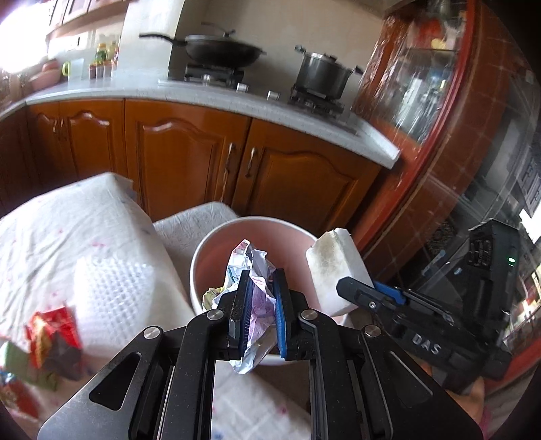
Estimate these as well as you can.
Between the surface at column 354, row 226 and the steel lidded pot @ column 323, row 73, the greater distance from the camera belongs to the surface at column 354, row 226.
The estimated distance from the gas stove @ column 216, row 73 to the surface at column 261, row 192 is 504mm.
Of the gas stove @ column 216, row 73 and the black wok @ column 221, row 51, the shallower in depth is the black wok.
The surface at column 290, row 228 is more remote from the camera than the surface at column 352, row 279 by 161mm.
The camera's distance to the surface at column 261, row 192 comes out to 706mm.
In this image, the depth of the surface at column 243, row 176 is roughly 670mm.
